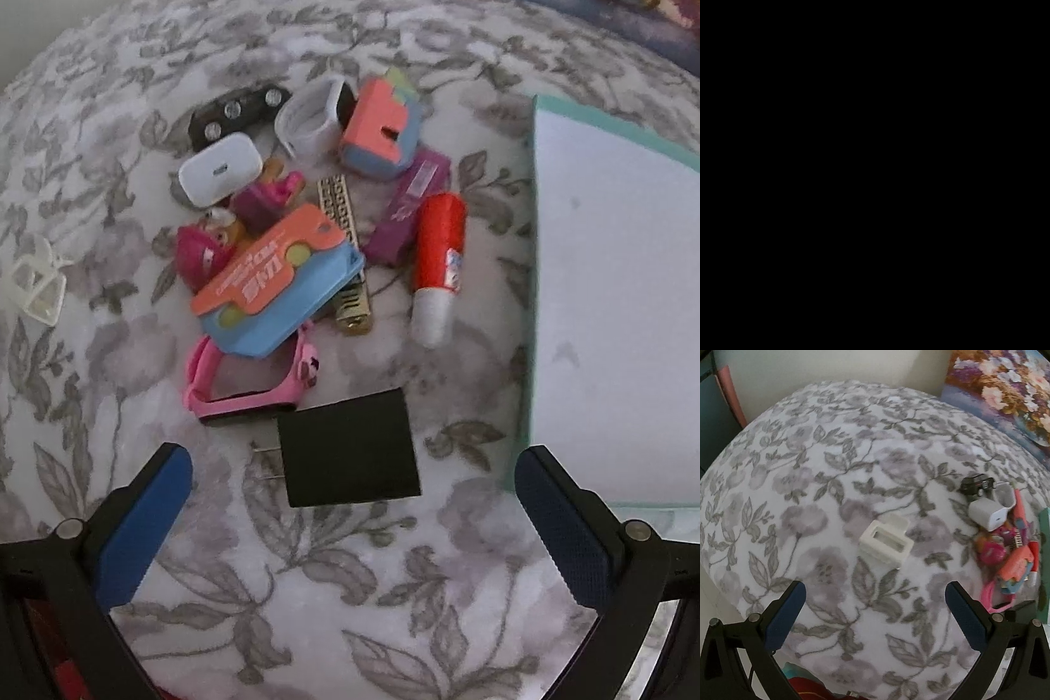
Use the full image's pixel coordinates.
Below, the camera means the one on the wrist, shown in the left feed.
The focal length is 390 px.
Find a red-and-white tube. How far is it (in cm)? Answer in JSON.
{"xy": [436, 269], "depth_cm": 16.6}
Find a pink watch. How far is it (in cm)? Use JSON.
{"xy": [255, 377], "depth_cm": 17.7}
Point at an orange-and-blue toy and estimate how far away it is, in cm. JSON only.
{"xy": [280, 282], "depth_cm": 15.1}
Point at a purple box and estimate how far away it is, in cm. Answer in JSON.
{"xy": [410, 206], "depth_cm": 18.9}
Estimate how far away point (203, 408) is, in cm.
15.7
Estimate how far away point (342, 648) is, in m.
0.132
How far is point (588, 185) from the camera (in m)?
0.196
